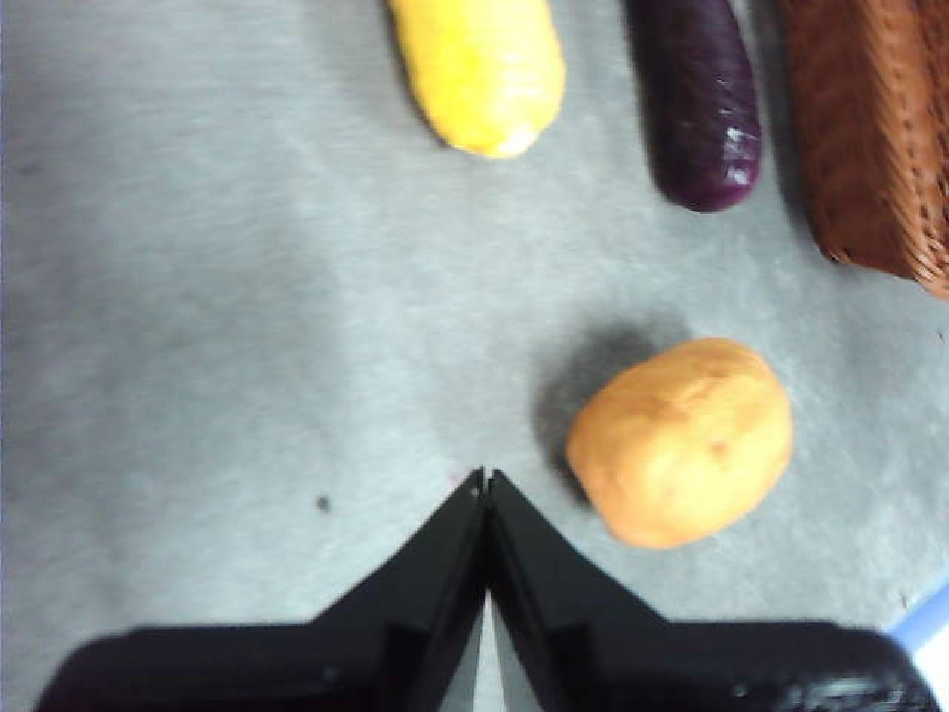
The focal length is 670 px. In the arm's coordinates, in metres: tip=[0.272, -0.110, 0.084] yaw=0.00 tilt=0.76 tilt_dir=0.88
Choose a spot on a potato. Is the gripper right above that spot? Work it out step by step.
Potato: at (681, 439)
Spot straight below the gripper: (351, 494)
Gap right in the image ~ 0.086 m
Gap up in the image ~ 0.016 m
Image right, in the arm's axes = (cos(yaw), sin(yaw)) = (cos(0.00), sin(0.00)) = (1.000, 0.000)
Image up, in the arm's axes = (-sin(yaw), cos(yaw)) = (0.000, 1.000)
Move = gap right * image right + gap up * image up = 0.086 * (1.000, 0.000) + 0.016 * (0.000, 1.000) = (0.086, 0.016) m
Target = tip + move = (0.272, -0.110) + (0.086, 0.016) = (0.358, -0.094) m
Distance to move = sqrt(0.086**2 + 0.016**2) = 0.087 m
Lined up (within 0.02 m)? 0.087 >= 0.02, so no
